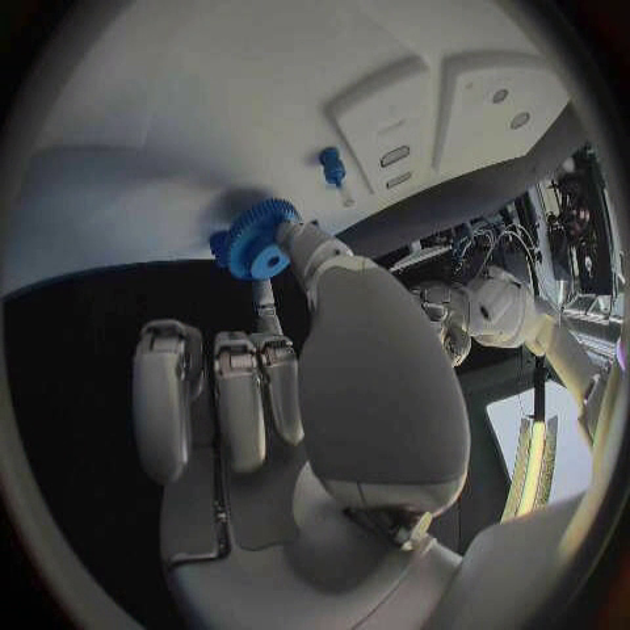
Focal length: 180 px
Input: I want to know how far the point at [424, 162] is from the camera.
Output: 0.114 m.
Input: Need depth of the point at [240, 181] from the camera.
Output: 0.096 m.
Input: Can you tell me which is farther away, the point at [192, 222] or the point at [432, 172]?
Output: The point at [432, 172].
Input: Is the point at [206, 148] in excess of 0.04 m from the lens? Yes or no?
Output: Yes.
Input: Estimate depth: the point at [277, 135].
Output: 0.075 m.
